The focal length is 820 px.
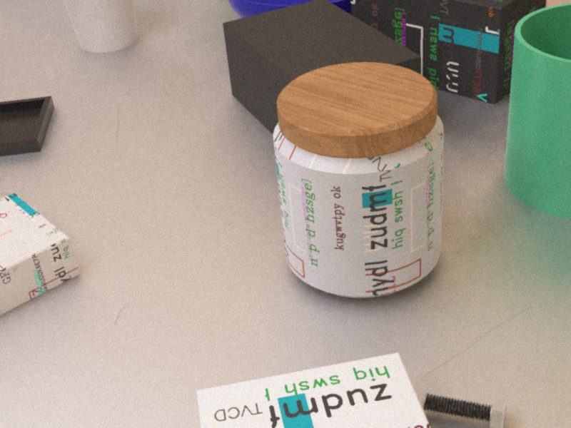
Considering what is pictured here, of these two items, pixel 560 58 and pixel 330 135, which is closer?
pixel 330 135

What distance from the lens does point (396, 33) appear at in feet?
2.03

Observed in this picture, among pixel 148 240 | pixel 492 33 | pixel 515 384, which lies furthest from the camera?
pixel 492 33

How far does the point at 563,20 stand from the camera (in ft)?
1.61

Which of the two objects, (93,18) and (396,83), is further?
(93,18)

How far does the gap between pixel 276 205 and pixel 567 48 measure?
0.659ft

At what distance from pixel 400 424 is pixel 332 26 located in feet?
1.12

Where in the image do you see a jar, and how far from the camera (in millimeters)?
(360, 177), 379 millimeters

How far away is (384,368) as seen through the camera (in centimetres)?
34.4

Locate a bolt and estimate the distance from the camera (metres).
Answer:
(468, 409), 0.347 metres

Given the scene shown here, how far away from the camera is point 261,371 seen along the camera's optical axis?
0.39 meters

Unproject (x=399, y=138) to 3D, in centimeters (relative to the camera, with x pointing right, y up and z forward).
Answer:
(5.2, 3.5, 37.5)

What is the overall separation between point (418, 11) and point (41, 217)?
0.30m

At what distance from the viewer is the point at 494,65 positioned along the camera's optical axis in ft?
1.89

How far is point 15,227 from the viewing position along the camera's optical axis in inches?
18.15

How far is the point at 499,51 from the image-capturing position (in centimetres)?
56.8

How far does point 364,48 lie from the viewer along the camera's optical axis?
544 millimetres

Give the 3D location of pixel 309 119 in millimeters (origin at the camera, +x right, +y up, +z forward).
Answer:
(11, 44, 383)
